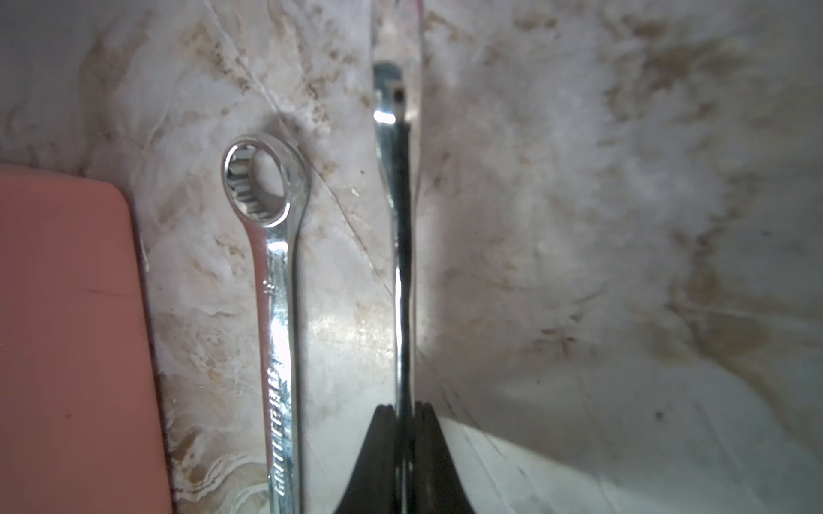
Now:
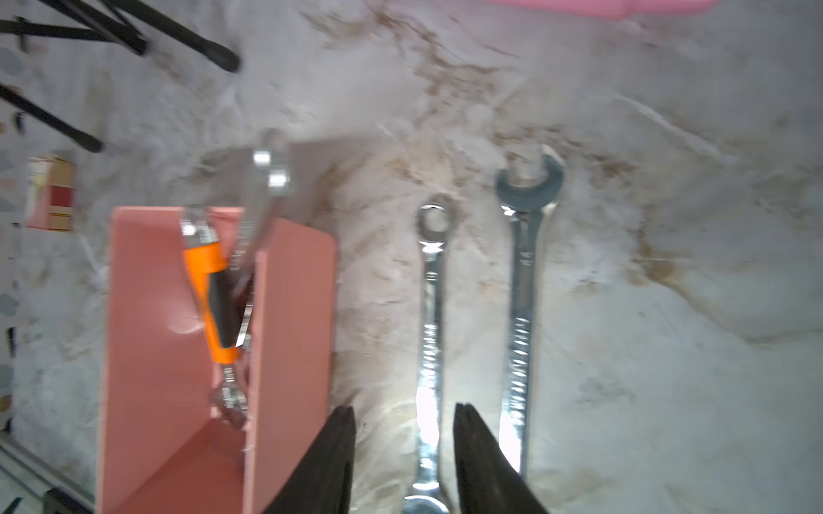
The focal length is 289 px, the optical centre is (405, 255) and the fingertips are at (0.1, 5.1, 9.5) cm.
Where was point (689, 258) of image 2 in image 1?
[809, 321]
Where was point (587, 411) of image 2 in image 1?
out of view
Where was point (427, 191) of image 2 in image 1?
[257, 105]
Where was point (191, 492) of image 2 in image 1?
out of view
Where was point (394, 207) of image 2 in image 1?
[206, 138]
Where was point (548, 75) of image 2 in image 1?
out of view
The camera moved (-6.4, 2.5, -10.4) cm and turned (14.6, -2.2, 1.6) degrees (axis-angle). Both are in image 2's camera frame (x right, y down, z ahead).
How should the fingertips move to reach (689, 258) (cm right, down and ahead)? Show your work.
Same point in image 1: (809, 321)
Lens distortion: small
Without the rotation = (809, 321) rotated by (-14.6, 2.2, -1.6) degrees = (889, 398)
Disparity in x = 889 − 689 = 200 px
Pixels from centre = 889 − 405 = 484 px
Depth = (focal length × move right − pixels from centre × move ahead) ÷ disparity = (289 × (-6.4) − 484 × (-10.4)) ÷ 200 = (-1849.6 − (-5033.6)) ÷ 200 = 3184 ÷ 200 = 15.9 cm
Right of the camera = (x − centre x) × depth ÷ focal length = (689 − 405) × 15.9 ÷ 289 = 15.6 cm
Down from the camera = (y − centre y) × depth ÷ focal length = (258 − 255) × 15.9 ÷ 289 = 0.2 cm
Offset = (right, down, depth) − fingertips = (15.6, 0.2, 15.9) − (0.1, 5.1, 9.5) = (15.5, -4.9, 6.4) cm
Between the fingers? no
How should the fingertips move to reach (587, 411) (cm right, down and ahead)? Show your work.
Same point in image 1: out of view, so can't triangulate
Depth ≈ 17.5 cm
Right of the camera ≈ 11.1 cm
Down from the camera ≈ 8.8 cm
Offset = (right, down, depth) − fingertips = (11.1, 8.8, 17.5) − (0.1, 5.1, 9.5) = (11.0, 3.7, 8.0) cm
Between the fingers? no
